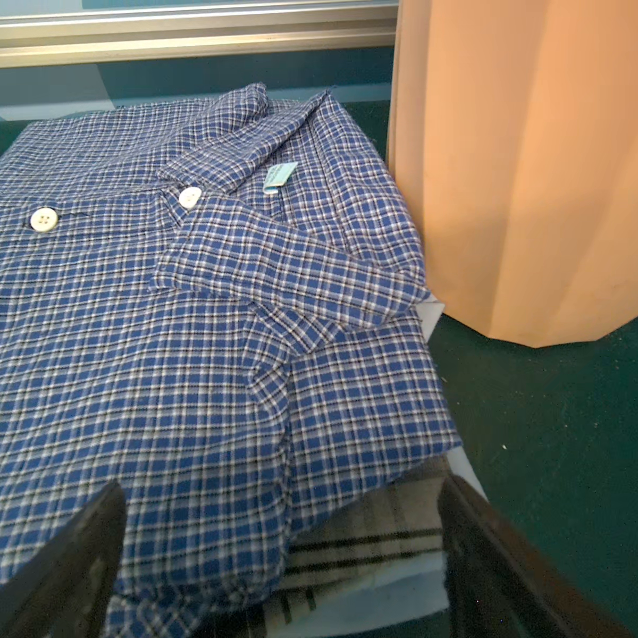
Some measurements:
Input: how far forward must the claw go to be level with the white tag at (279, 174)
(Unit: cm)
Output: 16.8
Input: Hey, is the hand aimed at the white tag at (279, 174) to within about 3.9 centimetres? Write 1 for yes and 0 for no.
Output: 0
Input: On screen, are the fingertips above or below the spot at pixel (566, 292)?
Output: below
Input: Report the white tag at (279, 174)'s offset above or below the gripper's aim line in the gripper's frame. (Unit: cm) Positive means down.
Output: -6.0
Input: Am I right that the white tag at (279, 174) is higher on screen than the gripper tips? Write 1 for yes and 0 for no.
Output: 1
